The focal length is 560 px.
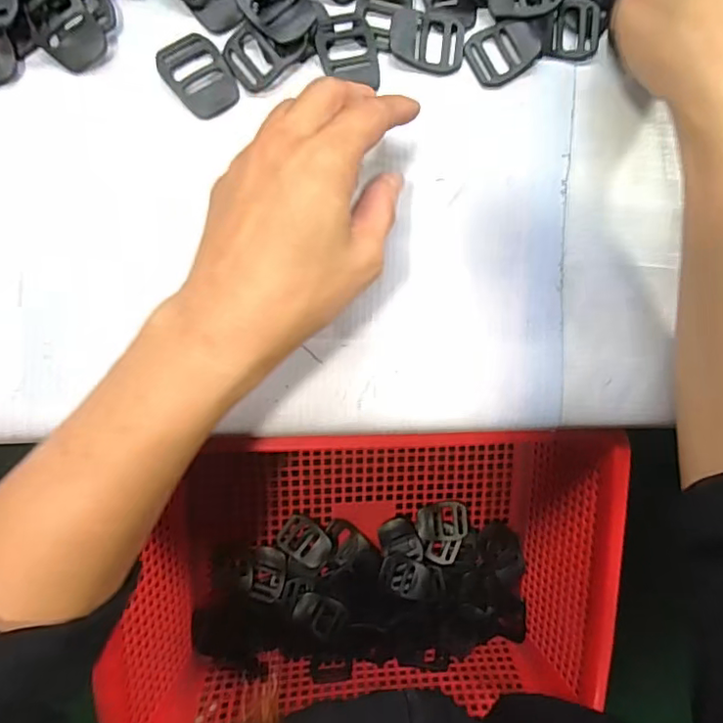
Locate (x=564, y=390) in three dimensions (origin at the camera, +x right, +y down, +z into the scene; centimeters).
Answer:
(11.0, 1.6, 29.0)

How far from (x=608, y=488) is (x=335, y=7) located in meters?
0.310

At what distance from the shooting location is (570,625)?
0.382 metres

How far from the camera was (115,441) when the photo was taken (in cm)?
20.7

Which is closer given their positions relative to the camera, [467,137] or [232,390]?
[232,390]

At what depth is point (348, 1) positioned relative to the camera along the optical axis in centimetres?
28.7

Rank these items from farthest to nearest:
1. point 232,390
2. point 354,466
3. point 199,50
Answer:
1. point 354,466
2. point 199,50
3. point 232,390

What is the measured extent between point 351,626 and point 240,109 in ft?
1.159

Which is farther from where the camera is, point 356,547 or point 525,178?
point 356,547

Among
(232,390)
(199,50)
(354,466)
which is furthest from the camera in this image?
(354,466)

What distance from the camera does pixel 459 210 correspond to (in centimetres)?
28.8

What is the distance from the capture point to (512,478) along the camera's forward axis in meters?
0.431

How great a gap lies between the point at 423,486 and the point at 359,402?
0.553ft

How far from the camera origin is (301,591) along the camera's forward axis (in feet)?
1.394

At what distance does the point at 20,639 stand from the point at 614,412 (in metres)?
0.274

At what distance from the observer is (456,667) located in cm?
42.1

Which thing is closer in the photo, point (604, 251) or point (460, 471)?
point (604, 251)

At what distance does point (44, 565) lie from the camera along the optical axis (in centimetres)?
20.9

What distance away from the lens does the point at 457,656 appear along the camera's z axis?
0.431 m

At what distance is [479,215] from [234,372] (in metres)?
0.156

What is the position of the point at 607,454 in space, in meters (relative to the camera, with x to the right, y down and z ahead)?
(0.152, 0.057, 0.330)

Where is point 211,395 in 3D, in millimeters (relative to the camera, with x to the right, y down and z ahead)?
(-52, 12, 208)

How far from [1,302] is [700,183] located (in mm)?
322
